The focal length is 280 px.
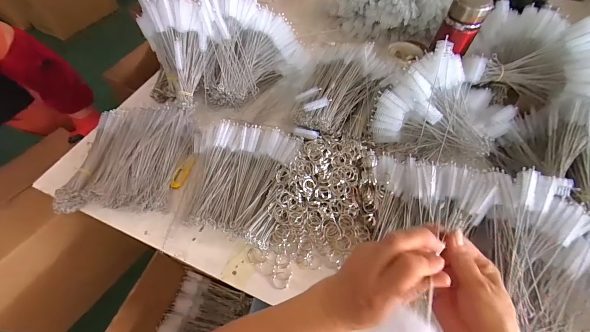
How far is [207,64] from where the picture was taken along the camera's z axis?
1.909ft

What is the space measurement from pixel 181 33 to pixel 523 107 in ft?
2.203

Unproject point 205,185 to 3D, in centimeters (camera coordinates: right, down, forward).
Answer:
(-16.3, 3.6, 50.0)

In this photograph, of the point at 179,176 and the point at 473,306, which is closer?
the point at 473,306

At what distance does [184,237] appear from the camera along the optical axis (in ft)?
1.535

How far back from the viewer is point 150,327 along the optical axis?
793mm

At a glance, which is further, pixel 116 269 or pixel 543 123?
pixel 116 269

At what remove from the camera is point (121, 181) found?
0.492m

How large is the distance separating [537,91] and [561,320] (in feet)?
1.282

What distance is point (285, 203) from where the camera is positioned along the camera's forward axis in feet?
1.558

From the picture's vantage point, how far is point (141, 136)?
0.543m

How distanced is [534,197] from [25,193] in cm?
120.4

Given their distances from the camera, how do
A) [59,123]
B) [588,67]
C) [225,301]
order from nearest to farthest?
[588,67] → [225,301] → [59,123]

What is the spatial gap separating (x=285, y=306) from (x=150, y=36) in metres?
0.622

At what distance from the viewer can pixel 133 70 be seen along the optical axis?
1.189 metres

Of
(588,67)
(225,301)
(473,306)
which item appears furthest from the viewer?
(225,301)

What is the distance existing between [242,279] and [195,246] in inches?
3.89

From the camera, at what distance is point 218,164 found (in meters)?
0.515

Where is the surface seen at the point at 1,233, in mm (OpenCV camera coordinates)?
(-823, 188, 774)

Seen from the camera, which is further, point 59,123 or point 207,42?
point 59,123

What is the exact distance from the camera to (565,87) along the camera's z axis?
477 mm

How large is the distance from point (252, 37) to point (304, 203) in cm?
38.0

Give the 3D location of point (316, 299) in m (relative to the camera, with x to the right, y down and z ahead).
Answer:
(0.022, 0.140, 0.289)
